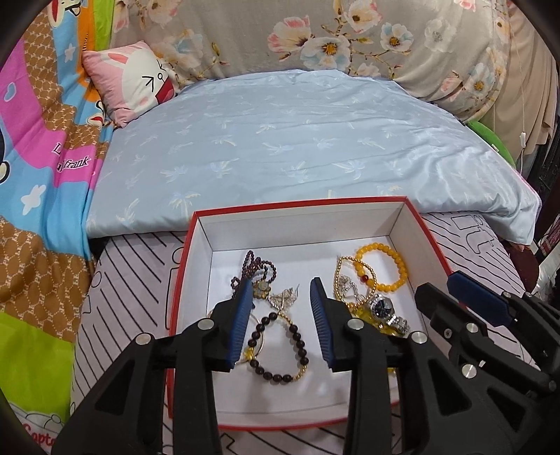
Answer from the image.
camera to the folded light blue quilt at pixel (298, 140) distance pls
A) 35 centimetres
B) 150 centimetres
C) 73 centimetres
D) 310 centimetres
A
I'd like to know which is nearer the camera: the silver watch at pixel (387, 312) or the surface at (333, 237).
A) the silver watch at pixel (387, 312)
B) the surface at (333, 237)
A
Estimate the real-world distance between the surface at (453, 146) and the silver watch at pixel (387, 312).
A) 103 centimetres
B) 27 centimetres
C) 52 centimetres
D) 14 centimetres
C
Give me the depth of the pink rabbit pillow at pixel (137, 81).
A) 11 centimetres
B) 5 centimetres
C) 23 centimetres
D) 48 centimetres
D
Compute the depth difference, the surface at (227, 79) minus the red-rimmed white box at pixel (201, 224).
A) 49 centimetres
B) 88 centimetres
A
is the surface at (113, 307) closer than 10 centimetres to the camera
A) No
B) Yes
A
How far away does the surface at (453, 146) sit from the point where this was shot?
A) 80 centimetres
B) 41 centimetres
B
